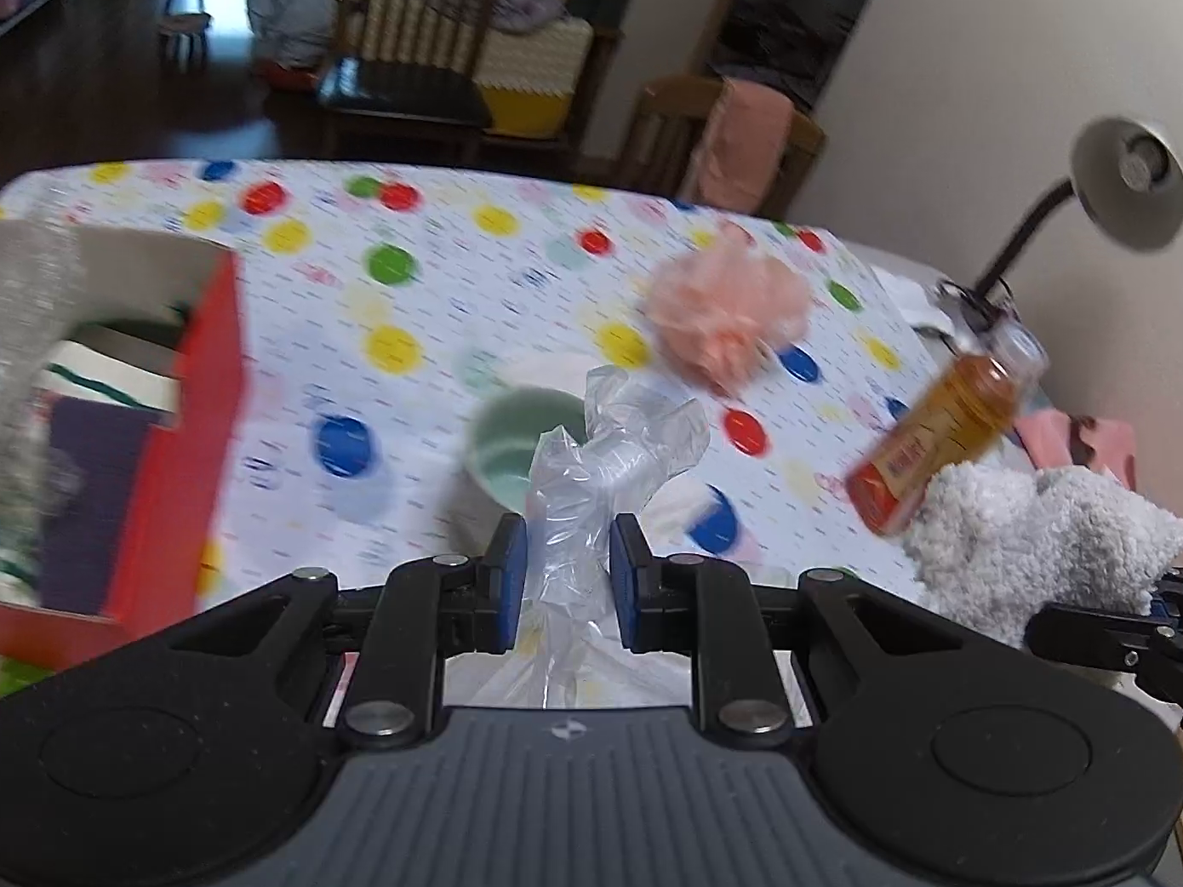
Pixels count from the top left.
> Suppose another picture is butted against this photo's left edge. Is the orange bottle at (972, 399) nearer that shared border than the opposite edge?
No
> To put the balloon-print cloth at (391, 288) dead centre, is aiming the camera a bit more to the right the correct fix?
No
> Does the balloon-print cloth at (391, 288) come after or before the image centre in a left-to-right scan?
Before
